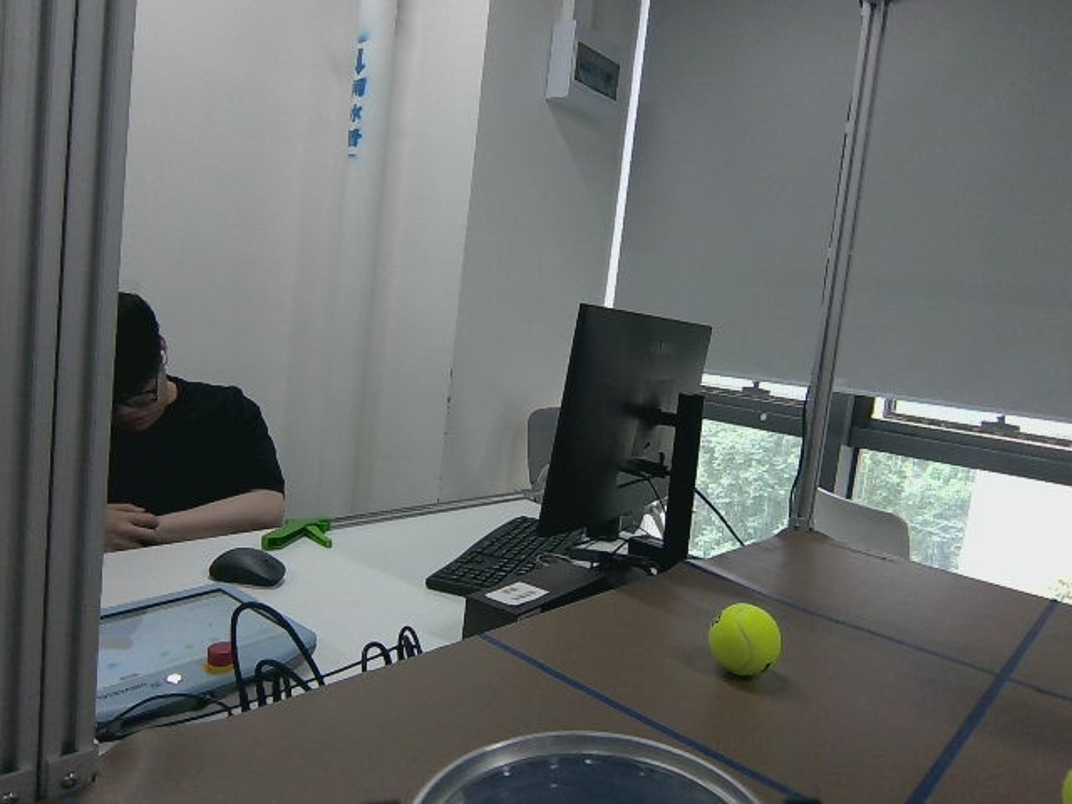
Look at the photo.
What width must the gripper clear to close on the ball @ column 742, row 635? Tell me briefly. The ball @ column 742, row 635: about 6.6 centimeters.
